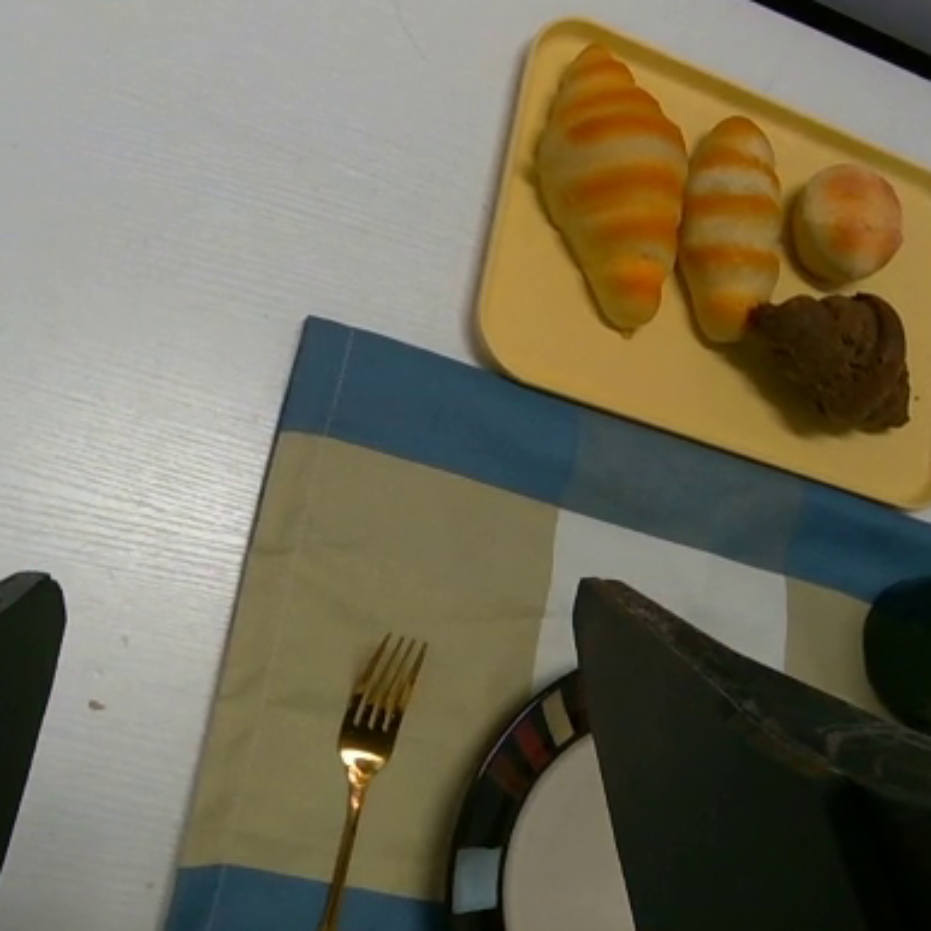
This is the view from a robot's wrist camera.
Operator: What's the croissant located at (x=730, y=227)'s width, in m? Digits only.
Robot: 0.053
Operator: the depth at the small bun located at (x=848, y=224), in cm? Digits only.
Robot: 52.3
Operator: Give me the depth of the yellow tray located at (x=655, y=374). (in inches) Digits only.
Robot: 20.0
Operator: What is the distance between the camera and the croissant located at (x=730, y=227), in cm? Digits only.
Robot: 50.1
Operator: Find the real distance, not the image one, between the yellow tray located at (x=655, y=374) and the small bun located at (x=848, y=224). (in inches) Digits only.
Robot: 5.6
